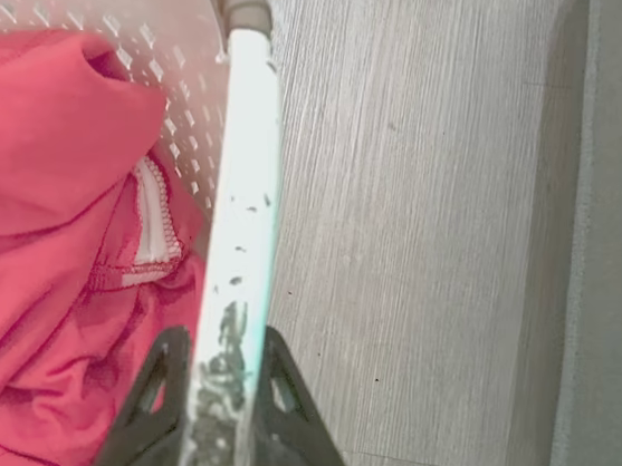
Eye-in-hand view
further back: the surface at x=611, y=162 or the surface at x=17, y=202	the surface at x=611, y=162
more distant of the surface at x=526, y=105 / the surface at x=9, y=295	the surface at x=526, y=105
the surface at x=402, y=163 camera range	47 cm
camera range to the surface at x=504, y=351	44 cm
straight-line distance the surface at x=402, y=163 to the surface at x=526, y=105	11 cm
